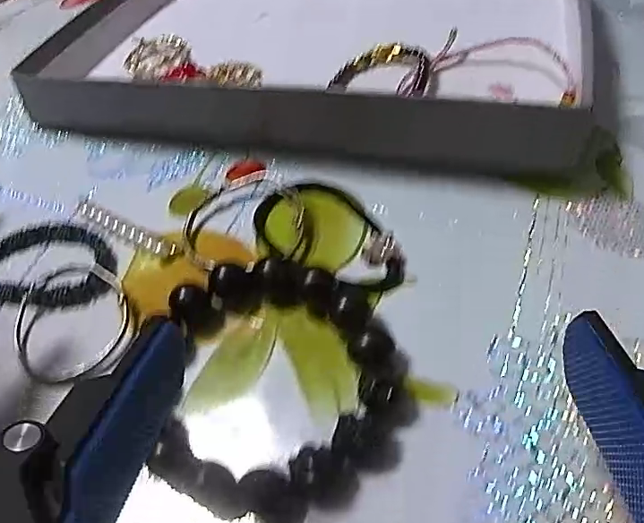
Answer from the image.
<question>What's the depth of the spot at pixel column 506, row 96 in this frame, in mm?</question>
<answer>232 millimetres</answer>
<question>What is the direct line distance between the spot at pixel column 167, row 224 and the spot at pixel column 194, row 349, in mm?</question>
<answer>63 millimetres</answer>
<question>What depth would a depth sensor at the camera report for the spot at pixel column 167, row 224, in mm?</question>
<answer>217 millimetres</answer>
